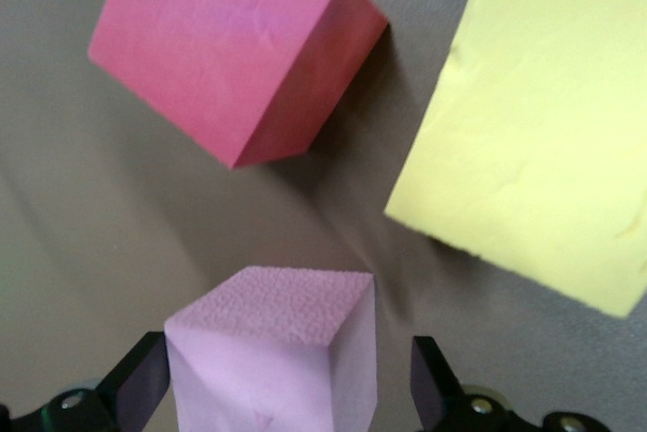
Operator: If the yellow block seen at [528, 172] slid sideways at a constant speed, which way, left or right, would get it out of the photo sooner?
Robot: right
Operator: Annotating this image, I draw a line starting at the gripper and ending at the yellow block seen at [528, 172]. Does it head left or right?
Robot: right
